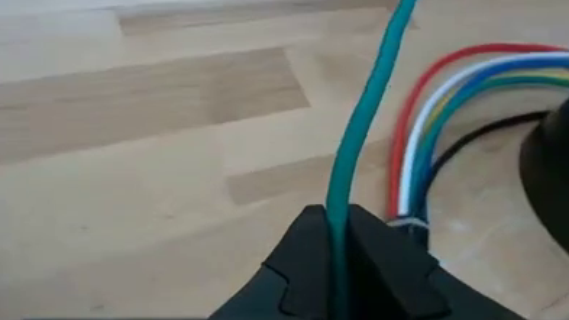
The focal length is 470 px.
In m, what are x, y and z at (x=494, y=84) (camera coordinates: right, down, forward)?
(0.131, -0.047, 0.291)

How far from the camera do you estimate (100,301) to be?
17.5 cm

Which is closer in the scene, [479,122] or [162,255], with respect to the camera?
[162,255]

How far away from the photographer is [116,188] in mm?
199

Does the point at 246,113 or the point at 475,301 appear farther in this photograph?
the point at 246,113

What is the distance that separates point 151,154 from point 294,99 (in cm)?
8.1

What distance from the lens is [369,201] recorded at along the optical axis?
8.91 inches

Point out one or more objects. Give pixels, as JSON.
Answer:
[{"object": "green cord", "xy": [336, 225]}]

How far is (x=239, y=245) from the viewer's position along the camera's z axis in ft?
0.655

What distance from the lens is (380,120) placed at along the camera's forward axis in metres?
0.255

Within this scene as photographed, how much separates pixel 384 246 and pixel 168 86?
18.0cm

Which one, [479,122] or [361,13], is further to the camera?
[361,13]

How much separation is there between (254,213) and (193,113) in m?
0.059

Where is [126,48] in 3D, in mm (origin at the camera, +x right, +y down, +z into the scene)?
(-82, -58, 239)

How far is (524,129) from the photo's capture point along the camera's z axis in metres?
0.281

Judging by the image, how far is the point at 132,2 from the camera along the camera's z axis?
0.257 meters

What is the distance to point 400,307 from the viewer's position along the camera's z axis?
6.1 cm

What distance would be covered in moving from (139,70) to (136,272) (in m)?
0.104
